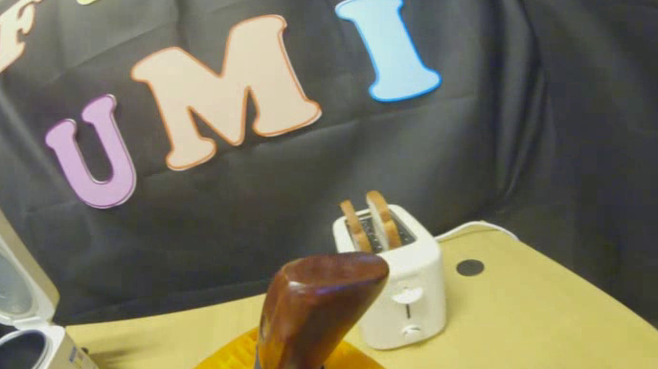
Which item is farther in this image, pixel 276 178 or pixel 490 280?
pixel 276 178

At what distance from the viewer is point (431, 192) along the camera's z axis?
75.7 cm

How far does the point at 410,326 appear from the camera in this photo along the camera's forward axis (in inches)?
14.65

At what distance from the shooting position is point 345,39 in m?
0.68

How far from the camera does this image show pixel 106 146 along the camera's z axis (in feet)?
2.01

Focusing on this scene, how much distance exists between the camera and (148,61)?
22.37 inches

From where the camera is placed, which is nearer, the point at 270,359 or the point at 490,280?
the point at 270,359

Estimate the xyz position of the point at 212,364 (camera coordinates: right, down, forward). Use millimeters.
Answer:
(-41, 75, 89)

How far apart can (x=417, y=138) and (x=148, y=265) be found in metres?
0.79

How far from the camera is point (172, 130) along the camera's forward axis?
2.044 feet

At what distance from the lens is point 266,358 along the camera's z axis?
83 millimetres

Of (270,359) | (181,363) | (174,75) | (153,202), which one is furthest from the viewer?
(153,202)

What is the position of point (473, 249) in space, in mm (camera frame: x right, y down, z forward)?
(309, 148, 589)

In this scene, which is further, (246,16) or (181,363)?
(246,16)

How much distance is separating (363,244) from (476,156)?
0.50 m

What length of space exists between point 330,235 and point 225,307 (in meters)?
0.33

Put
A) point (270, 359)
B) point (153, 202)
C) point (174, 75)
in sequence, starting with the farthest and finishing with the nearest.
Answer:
point (153, 202) > point (174, 75) > point (270, 359)

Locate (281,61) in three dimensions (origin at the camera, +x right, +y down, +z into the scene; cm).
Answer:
(-10.3, -32.7, 66.3)

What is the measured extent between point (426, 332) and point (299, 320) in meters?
0.40

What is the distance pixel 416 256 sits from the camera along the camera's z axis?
36.6 cm

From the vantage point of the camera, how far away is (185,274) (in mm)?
727

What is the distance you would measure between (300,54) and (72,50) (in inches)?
24.62

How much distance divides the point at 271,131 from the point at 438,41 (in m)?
0.51
